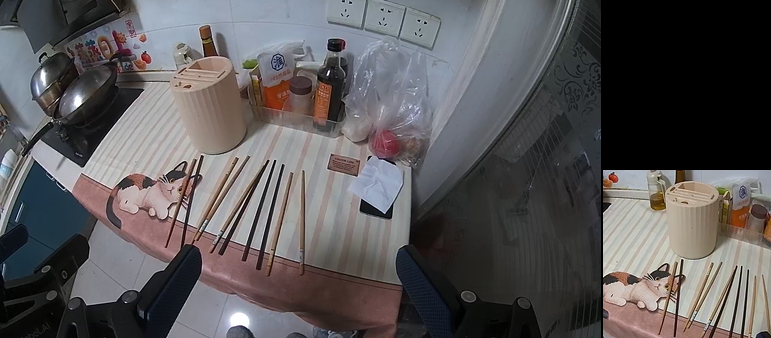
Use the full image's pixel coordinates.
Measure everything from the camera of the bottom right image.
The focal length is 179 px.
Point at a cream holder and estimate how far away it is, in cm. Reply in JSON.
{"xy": [692, 220], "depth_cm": 43.8}
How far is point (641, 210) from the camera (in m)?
0.740
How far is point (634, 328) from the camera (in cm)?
46.1
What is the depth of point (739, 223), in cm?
59.1
